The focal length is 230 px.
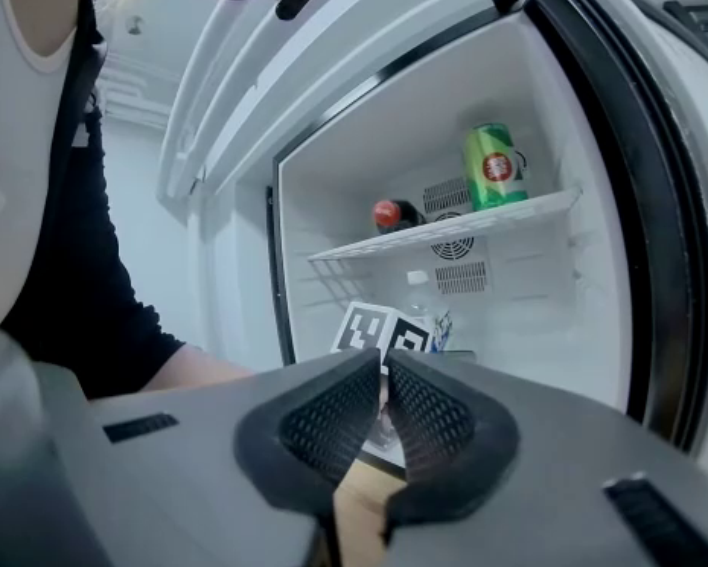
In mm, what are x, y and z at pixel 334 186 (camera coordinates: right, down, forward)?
(-41, -180, 408)

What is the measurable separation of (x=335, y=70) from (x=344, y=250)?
100.1 centimetres

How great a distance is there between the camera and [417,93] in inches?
7.48

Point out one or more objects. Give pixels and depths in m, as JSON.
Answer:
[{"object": "open fridge", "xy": [570, 267], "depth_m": 0.228}]

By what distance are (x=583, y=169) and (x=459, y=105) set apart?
17.6cm

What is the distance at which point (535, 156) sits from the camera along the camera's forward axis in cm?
23.5

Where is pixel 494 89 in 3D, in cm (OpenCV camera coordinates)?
(15.1, -21.1, 16.7)

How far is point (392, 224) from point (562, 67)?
226 millimetres

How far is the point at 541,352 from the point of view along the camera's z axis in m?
0.281

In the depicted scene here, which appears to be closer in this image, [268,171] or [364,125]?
[364,125]

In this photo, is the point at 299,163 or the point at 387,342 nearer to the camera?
the point at 387,342

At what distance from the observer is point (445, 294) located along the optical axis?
1.256 ft

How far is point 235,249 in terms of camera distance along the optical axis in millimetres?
1558

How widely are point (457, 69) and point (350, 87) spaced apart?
2.849ft

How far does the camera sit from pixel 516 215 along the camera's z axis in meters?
0.181

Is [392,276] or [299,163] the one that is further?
[392,276]

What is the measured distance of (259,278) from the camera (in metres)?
1.674

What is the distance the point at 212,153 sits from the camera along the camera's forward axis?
1555 mm
